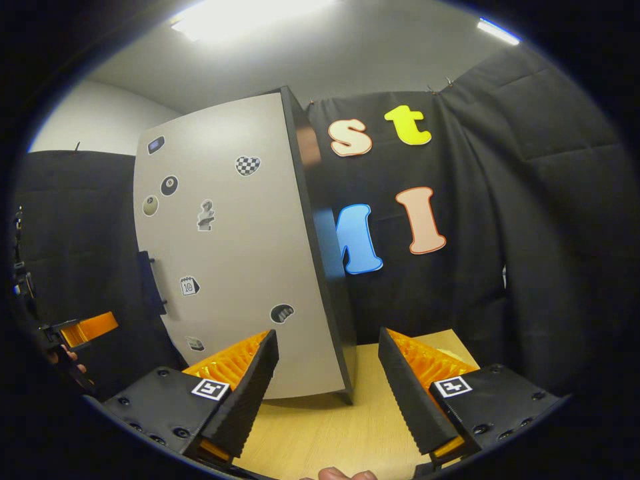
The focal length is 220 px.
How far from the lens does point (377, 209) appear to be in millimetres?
877

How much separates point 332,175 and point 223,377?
0.909m

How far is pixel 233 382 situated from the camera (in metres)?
0.075

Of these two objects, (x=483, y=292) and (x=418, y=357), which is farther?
(x=483, y=292)

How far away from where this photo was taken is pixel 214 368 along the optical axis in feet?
0.276

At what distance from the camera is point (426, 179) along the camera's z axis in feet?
2.790

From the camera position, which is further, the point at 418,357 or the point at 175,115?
the point at 175,115

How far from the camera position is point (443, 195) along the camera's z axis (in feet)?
2.735

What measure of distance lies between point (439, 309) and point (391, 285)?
0.285 metres

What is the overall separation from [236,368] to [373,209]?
86.5 cm

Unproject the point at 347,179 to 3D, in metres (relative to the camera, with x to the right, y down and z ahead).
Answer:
(0.119, -0.301, 0.888)

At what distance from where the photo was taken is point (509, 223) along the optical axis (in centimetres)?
58.3

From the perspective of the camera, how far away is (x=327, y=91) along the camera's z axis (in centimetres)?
96.4

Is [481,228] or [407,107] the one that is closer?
[481,228]

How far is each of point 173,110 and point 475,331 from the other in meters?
3.658

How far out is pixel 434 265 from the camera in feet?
2.753

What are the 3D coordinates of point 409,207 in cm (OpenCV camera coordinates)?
(38.4, -16.1, 86.0)
